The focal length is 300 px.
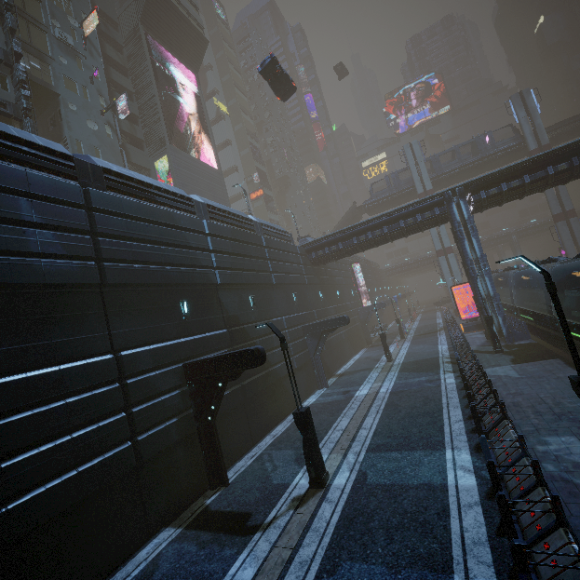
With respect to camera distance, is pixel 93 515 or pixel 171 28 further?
pixel 171 28

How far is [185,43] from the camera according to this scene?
38.6 metres

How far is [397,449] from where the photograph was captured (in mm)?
10949

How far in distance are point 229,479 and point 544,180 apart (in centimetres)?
2655

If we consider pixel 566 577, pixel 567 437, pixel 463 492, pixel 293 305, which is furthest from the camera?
pixel 293 305

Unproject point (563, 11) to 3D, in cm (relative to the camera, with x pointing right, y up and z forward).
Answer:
(6397, 6504, 6983)

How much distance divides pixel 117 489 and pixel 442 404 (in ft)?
43.5

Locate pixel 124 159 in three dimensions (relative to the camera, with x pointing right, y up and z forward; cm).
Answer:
(-1595, 1254, 2867)

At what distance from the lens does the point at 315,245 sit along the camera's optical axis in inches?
1081

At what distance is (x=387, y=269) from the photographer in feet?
238

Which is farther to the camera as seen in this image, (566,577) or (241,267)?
(241,267)

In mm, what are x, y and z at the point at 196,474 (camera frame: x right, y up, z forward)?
(-3593, -7118, 11482)

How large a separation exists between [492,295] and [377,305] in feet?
54.5

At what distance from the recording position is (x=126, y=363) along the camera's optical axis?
1002cm

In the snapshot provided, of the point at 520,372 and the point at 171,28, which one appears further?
the point at 171,28

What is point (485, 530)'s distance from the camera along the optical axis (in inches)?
258

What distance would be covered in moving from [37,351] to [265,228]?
17.0 metres

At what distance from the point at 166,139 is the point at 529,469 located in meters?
37.4

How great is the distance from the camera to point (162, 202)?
14.2 m

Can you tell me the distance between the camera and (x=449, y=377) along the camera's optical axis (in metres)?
17.5

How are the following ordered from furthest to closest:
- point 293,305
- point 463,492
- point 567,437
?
point 293,305 → point 567,437 → point 463,492

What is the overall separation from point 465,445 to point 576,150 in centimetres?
2139

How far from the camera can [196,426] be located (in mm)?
11688
